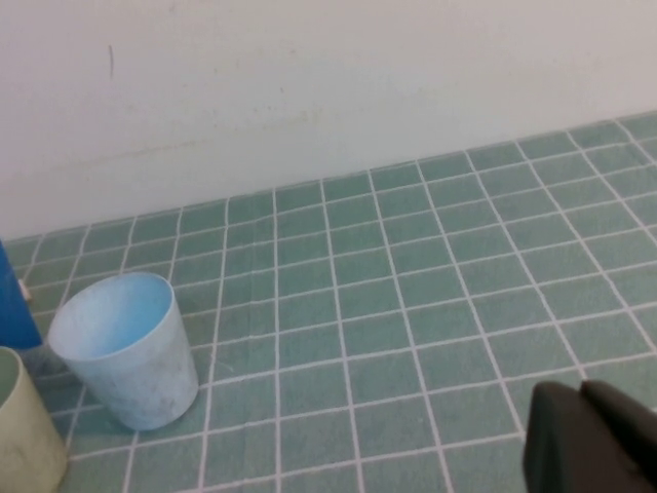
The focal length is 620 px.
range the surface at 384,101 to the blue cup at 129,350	0.327 metres
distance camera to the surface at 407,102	0.559 metres
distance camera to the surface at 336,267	0.494 metres
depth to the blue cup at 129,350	0.349 metres
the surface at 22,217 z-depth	0.595 metres
